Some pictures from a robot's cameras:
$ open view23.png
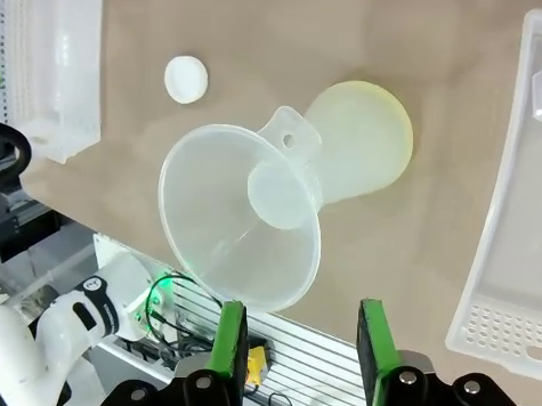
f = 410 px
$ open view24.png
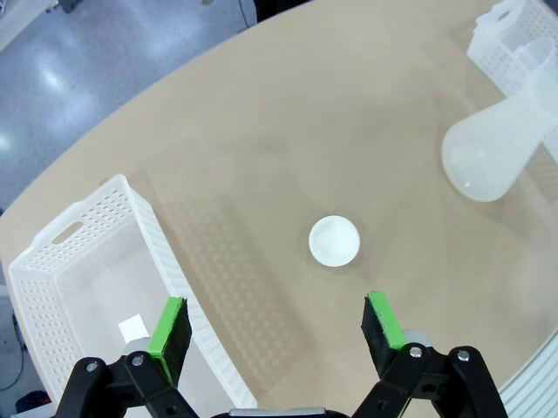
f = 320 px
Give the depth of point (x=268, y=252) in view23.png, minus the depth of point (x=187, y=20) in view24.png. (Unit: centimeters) -129.5 cm
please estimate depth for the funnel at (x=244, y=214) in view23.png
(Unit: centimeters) around 25.3 cm
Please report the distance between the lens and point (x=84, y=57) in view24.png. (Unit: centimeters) around 156.6 cm
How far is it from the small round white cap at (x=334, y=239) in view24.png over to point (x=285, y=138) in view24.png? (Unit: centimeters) around 13.0 cm
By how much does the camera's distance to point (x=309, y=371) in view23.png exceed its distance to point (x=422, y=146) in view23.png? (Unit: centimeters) around 37.0 cm
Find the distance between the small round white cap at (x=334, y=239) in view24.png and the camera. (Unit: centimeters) around 32.4 cm
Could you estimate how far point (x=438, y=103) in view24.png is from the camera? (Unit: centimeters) around 35.6 cm
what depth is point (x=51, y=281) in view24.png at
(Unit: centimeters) around 34.1 cm
